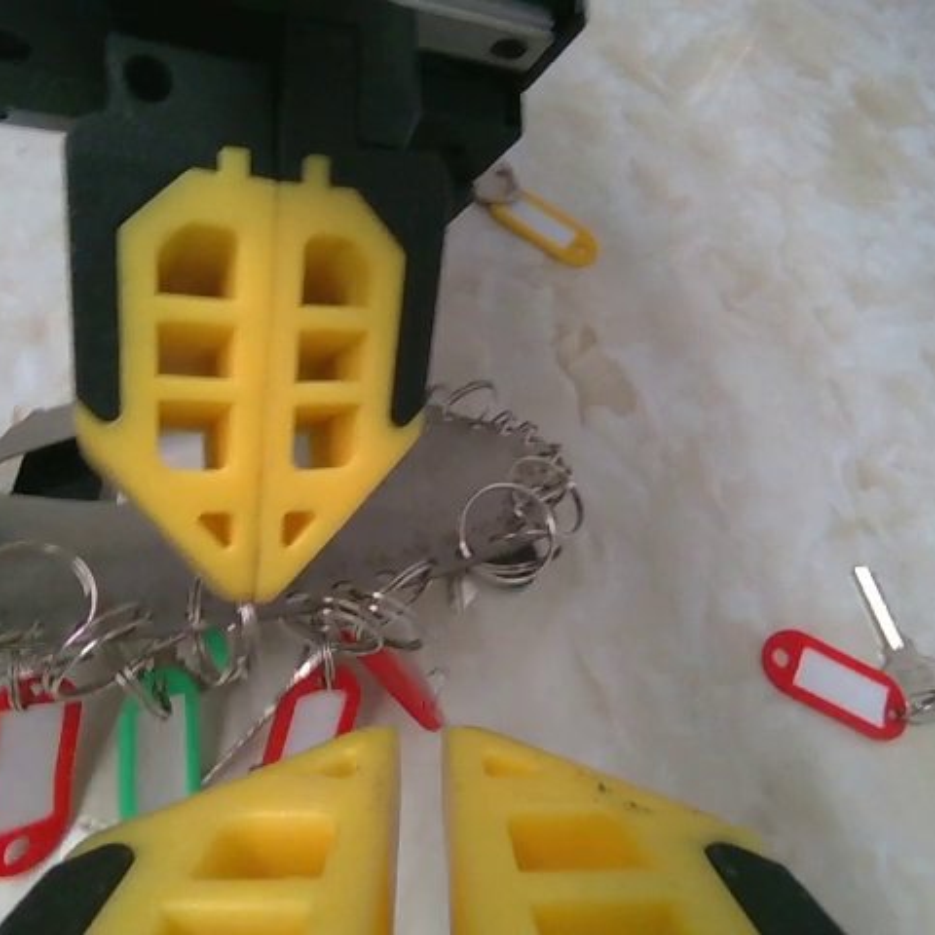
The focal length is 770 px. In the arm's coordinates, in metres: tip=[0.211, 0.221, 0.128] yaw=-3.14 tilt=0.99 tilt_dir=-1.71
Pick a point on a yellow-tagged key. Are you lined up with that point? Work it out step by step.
Yellow-tagged key: at (546, 224)
Spot straight below the gripper: (322, 844)
Offset right in the picture ≈ 0.075 m
Offset up in the picture ≈ 0.226 m
Picture right, in the arm's axes = (cos(yaw), sin(yaw)) = (cos(-3.14), sin(-3.14)) = (-1.000, -0.002)
Picture up, in the arm's axes = (-sin(yaw), cos(yaw)) = (0.002, -1.000)
Move = offset right × picture right + offset up × picture up = 0.075 × (-1.000, -0.002) + 0.226 × (0.002, -1.000) = (-0.075, -0.226) m
Goal = tip + move = (0.211, 0.221) + (-0.075, -0.226) = (0.136, -0.005) m
Length of the move = √((-0.075)² + (-0.226)²) = 0.238 m
Lined up (within 0.02 m)? 0.238 ≥ 0.02, so no
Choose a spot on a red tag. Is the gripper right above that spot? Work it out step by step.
Red tag: at (404, 684)
Spot straight below the gripper: (322, 844)
Offset right in the picture ≈ 0.020 m
Offset up in the picture ≈ 0.040 m
Picture right, in the arm's axes = (cos(yaw), sin(yaw)) = (cos(-3.14), sin(-3.14)) = (-1.000, -0.002)
Picture up, in the arm's axes = (-sin(yaw), cos(yaw)) = (0.002, -1.000)
Move = offset right × picture right + offset up × picture up = 0.020 × (-1.000, -0.002) + 0.040 × (0.002, -1.000) = (-0.020, -0.040) m
Goal = tip + move = (0.211, 0.221) + (-0.020, -0.040) = (0.191, 0.181) m
Length of the move = √((-0.020)² + (-0.040)²) = 0.045 m
Lined up (within 0.02 m)? 0.045 ≥ 0.02, so no
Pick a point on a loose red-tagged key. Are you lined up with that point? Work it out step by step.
Loose red-tagged key: at (838, 682)
Spot straight below the gripper: (322, 844)
Offset right in the picture ≈ 0.159 m
Offset up in the picture ≈ 0.047 m
Picture right, in the arm's axes = (cos(yaw), sin(yaw)) = (cos(-3.14), sin(-3.14)) = (-1.000, -0.002)
Picture up, in the arm's axes = (-sin(yaw), cos(yaw)) = (0.002, -1.000)
Move = offset right × picture right + offset up × picture up = 0.159 × (-1.000, -0.002) + 0.047 × (0.002, -1.000) = (-0.159, -0.047) m
Goal = tip + move = (0.211, 0.221) + (-0.159, -0.047) = (0.052, 0.174) m
Length of the move = √((-0.159)² + (-0.047)²) = 0.166 m
Lined up (within 0.02 m)? 0.166 ≥ 0.02, so no
